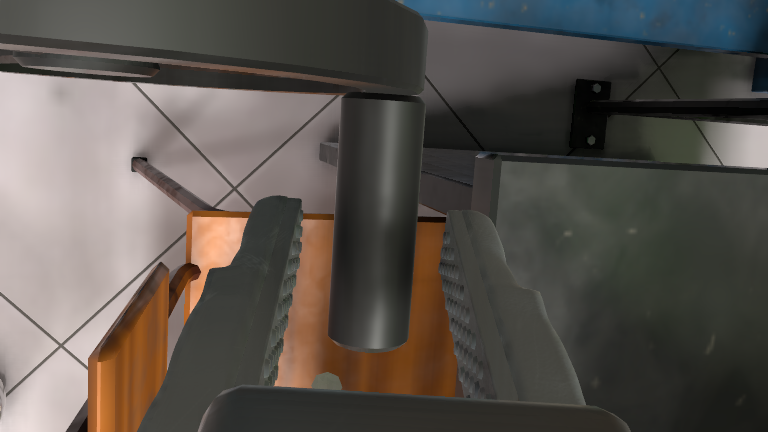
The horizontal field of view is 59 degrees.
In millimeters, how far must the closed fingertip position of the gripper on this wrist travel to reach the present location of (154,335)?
235

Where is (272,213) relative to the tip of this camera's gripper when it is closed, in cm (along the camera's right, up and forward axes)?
(-2.2, 0.5, -1.6)

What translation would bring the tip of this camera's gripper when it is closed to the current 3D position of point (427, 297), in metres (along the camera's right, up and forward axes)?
(0.047, -0.078, 0.520)

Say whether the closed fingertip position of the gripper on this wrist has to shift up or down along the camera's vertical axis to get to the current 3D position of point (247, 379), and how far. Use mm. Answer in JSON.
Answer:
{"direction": "down", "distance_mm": 20}

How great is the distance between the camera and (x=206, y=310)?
0.115m

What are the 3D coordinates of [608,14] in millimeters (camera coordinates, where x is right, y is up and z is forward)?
(269, 242, 817)

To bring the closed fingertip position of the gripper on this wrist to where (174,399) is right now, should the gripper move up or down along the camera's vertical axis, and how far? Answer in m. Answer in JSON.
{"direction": "down", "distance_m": 0.021}

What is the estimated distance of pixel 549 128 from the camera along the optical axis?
119.0 centimetres

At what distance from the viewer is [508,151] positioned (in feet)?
3.857

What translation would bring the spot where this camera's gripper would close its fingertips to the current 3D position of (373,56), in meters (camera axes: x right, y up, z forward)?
(0.001, 0.029, -0.062)

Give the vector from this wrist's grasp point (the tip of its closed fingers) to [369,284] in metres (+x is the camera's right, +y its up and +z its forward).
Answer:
(0.000, -0.011, -0.013)

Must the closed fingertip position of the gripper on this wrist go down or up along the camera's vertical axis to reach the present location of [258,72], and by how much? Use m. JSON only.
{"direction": "up", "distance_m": 0.026}

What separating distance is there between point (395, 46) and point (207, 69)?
5.3 cm

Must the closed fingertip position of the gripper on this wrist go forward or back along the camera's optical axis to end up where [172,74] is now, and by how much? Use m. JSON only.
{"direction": "forward", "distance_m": 0.030}

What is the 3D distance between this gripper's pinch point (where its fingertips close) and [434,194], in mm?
408

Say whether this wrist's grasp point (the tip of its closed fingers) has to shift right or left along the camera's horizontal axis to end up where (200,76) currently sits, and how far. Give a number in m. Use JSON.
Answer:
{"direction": "left", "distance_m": 0.050}

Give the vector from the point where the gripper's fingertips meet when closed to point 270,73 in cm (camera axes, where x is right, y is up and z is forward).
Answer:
(-1.4, 2.6, -6.8)

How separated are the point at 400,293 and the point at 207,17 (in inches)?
3.53

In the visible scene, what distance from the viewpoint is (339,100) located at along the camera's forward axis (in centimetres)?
108.2

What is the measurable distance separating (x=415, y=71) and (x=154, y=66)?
5.6cm
